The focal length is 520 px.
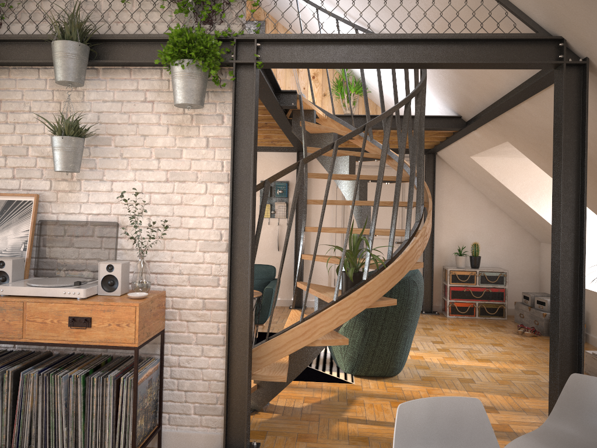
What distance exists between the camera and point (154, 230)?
10.1ft

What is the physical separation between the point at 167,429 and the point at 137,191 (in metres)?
1.48

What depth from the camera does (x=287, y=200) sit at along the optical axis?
790cm

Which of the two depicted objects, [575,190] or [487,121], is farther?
[487,121]

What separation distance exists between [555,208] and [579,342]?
77 cm

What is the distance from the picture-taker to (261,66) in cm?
309

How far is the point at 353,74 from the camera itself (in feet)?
23.8

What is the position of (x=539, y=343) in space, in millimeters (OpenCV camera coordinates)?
(2780, 1635, 5956)

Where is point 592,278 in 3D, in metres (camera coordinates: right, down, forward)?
(3.61, 0.94, 6.33)

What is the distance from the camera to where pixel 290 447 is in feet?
10.5

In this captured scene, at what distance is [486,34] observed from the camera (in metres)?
3.03

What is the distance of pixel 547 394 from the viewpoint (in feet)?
14.0

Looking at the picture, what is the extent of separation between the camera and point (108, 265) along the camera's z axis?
2.95 meters

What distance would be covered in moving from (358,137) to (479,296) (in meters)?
3.47

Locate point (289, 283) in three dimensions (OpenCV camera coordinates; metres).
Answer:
(-0.14, 1.25, 7.88)

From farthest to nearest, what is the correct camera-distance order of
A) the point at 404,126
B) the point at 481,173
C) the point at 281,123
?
the point at 481,173
the point at 281,123
the point at 404,126

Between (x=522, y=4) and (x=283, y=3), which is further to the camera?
(x=283, y=3)

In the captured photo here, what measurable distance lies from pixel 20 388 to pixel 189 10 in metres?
2.35

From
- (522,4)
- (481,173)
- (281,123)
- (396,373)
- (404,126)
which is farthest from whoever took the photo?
(481,173)

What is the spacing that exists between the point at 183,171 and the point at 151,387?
1.29 m

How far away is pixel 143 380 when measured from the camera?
2.88 m

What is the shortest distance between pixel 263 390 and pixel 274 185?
447 cm

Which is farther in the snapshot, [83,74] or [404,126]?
[404,126]
